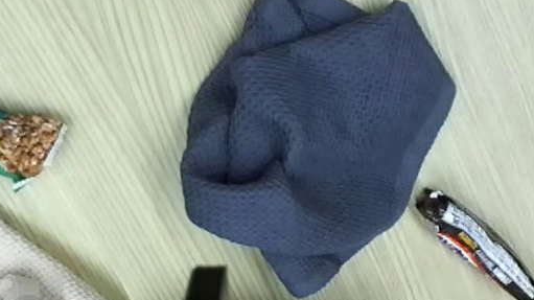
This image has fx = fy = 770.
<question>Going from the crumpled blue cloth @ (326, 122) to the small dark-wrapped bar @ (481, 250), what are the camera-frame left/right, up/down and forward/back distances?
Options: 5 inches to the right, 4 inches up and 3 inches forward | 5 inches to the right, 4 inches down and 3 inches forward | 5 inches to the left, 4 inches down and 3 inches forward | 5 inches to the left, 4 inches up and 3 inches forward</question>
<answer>5 inches to the right, 4 inches down and 3 inches forward</answer>
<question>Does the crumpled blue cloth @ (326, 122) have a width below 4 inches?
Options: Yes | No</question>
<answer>No</answer>
